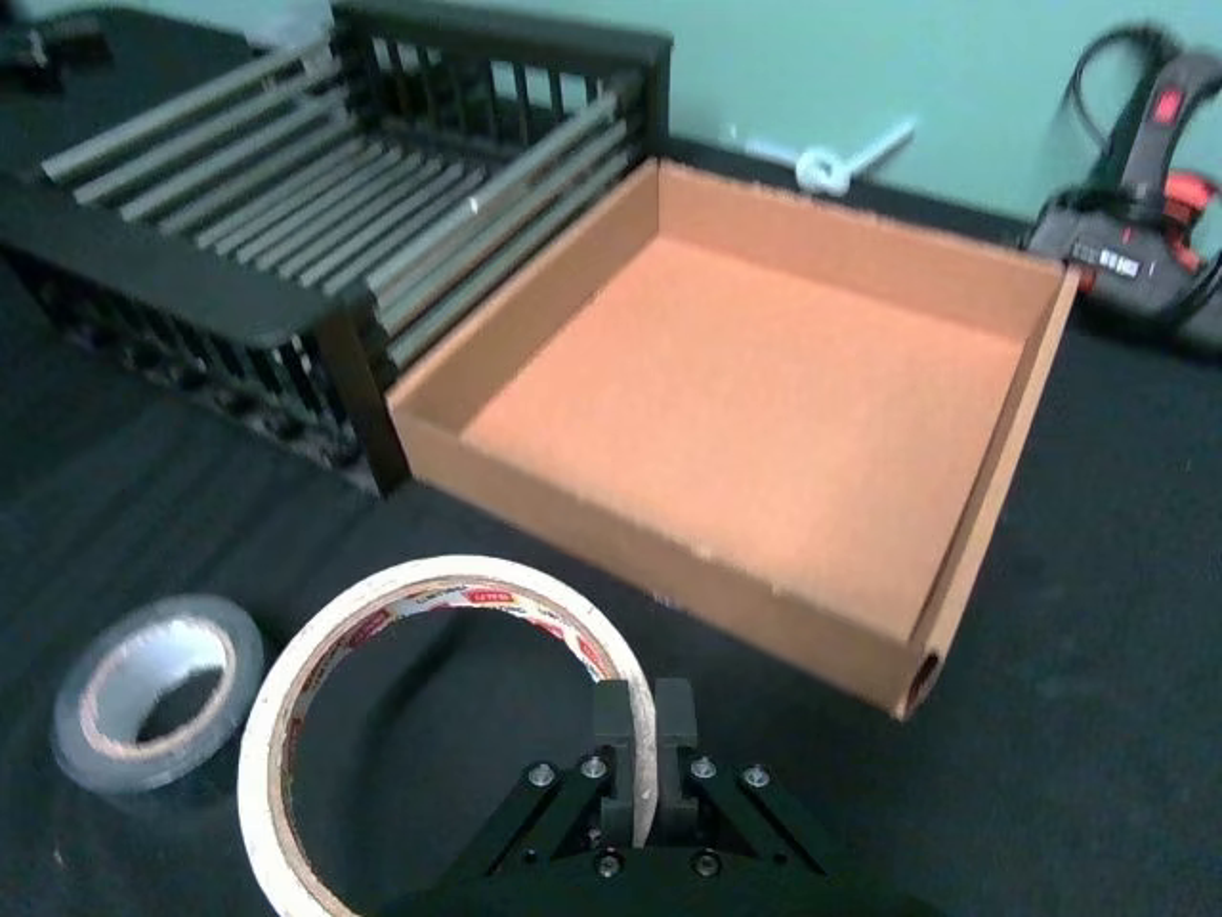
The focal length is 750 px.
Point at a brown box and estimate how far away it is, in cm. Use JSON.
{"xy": [749, 396], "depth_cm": 31.6}
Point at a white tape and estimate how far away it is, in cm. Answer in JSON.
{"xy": [405, 591], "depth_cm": 19.3}
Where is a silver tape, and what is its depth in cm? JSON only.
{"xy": [180, 639], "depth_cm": 23.2}
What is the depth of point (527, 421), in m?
0.313
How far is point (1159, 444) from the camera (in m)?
0.289
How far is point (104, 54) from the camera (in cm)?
34.4
